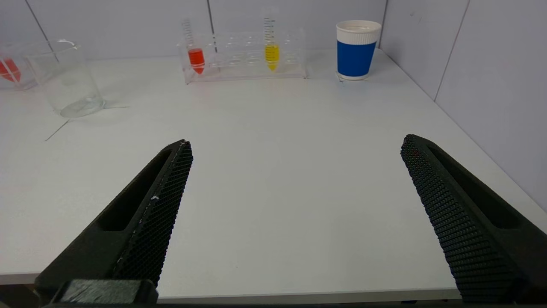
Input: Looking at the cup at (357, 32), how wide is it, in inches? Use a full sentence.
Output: Measured across, the cup at (357, 32) comes to 2.5 in.
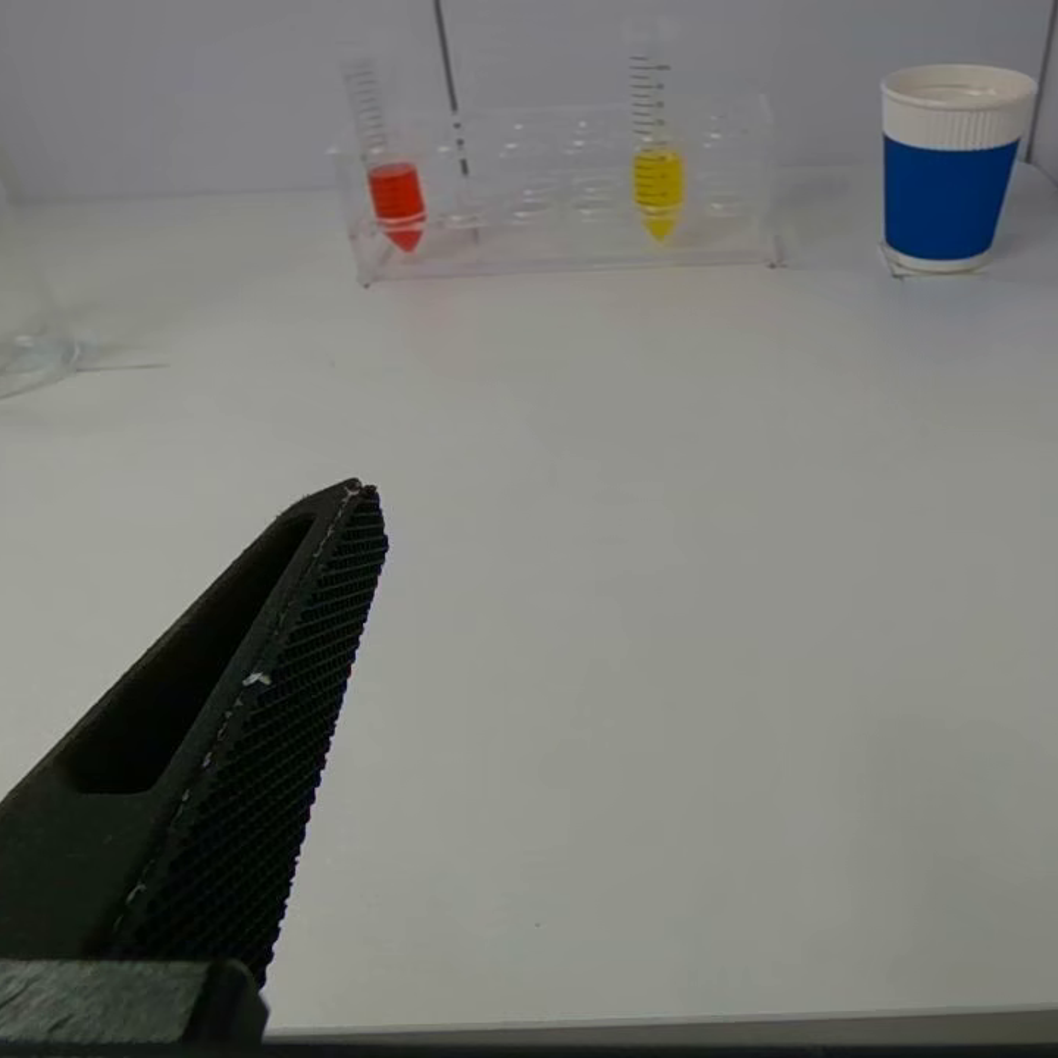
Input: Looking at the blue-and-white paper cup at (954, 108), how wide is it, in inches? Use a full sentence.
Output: Measured across, the blue-and-white paper cup at (954, 108) comes to 2.5 in.
